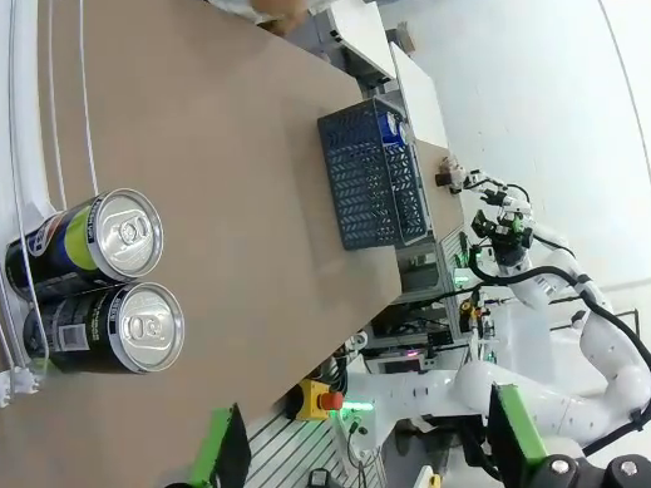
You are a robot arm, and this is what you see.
Say how far the surface at x=541, y=64 is from the surface at x=297, y=424.
389.6 centimeters
Measure the surface at x=422, y=343 to the surface at x=541, y=345, straight line.
82.4 centimeters
Distance of the surface at x=541, y=345 from the lens?
275.5 centimeters
Along the viewing direction, how far away is the surface at x=422, y=343?
297.4 centimeters
